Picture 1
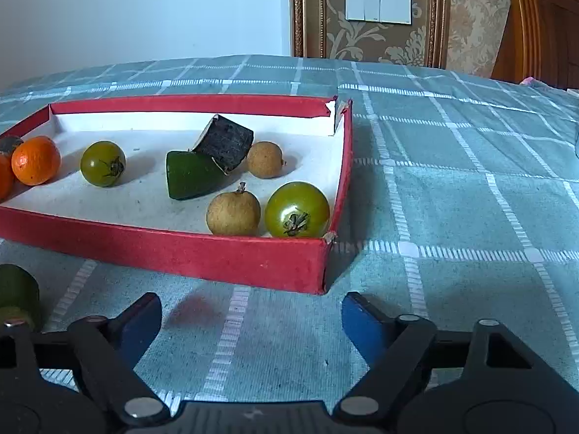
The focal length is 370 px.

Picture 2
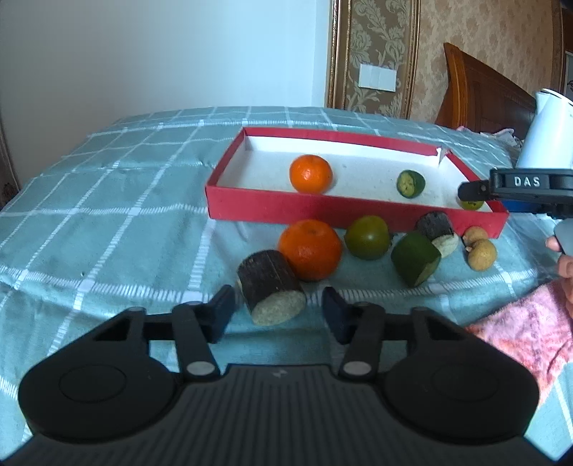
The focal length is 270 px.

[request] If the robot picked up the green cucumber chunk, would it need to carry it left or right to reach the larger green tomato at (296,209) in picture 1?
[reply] right
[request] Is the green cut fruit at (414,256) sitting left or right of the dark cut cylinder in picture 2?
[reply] right
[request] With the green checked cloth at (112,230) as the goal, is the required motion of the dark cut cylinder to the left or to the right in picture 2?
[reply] left
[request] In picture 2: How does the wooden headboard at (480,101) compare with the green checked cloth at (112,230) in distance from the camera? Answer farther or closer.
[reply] farther
